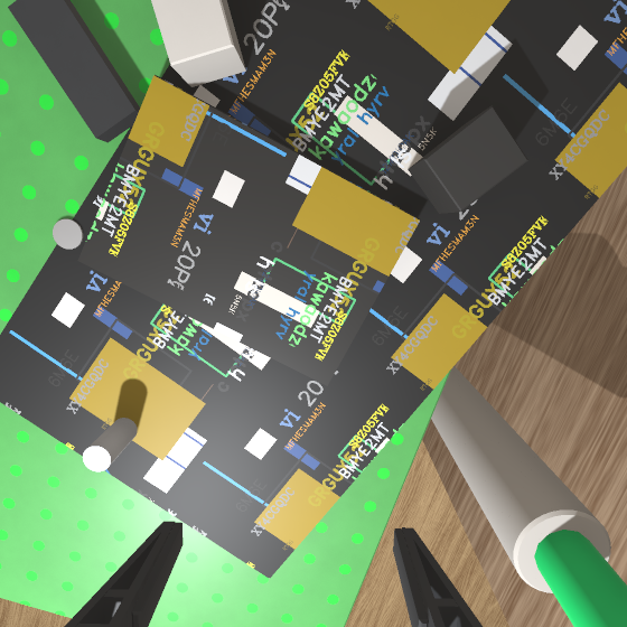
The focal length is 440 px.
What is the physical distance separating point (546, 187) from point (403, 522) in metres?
1.218

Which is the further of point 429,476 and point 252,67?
point 429,476

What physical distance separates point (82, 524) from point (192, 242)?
30.6cm

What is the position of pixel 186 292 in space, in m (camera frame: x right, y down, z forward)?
(-0.106, -0.017, 0.369)

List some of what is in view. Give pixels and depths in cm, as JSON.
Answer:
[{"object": "block", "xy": [468, 162], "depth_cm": 30.5}, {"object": "book", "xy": [244, 233], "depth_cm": 35.8}, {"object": "coin", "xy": [67, 234], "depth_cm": 37.7}, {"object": "cylinder", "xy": [110, 445], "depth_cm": 36.9}]

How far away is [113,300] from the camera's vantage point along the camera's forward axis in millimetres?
390

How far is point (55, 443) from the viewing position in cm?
42.0

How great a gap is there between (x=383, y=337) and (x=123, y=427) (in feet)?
0.808

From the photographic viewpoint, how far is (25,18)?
328 mm

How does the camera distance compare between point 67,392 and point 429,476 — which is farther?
point 429,476

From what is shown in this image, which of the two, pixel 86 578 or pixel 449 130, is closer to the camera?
pixel 449 130

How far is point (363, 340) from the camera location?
394 mm

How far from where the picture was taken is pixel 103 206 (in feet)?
1.168

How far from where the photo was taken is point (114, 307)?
0.392m

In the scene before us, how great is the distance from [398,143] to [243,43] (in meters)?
0.145

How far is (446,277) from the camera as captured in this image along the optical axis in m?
0.381

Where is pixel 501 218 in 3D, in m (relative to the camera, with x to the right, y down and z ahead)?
(0.157, -0.079, 0.371)

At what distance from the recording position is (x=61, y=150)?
0.367 meters
